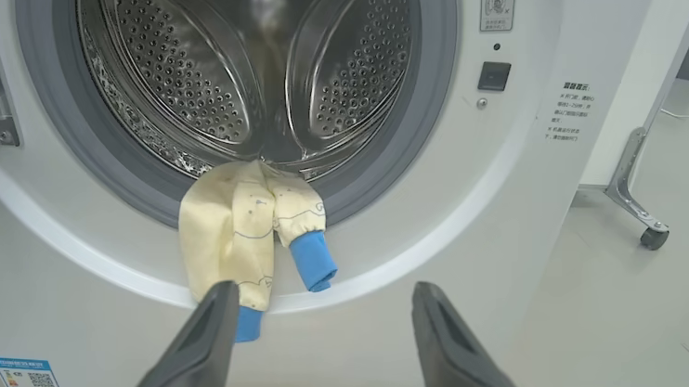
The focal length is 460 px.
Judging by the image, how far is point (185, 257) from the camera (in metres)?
0.440

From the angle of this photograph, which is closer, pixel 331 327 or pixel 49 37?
pixel 49 37

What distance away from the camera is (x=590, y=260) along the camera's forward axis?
1016mm

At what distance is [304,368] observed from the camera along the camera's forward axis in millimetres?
521

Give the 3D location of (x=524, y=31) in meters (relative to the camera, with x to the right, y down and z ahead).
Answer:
(0.136, -0.123, 0.361)

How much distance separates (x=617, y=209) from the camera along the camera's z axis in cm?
122.3

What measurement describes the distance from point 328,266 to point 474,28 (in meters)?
0.226

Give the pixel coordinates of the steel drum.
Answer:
[250, 45]

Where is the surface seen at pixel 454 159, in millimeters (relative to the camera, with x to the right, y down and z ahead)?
(97, -30, 414)

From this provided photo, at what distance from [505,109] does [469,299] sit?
199mm

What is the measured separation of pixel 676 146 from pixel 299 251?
70.13 inches

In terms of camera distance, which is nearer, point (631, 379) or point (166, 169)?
point (166, 169)

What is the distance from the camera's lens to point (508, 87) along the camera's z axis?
384 millimetres

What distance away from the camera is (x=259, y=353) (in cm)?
50.3

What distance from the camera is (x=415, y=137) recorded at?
1.318 feet

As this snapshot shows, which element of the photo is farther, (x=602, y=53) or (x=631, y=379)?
(x=631, y=379)

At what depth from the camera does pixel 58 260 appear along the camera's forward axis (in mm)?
420

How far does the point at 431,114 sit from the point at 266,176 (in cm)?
17.2
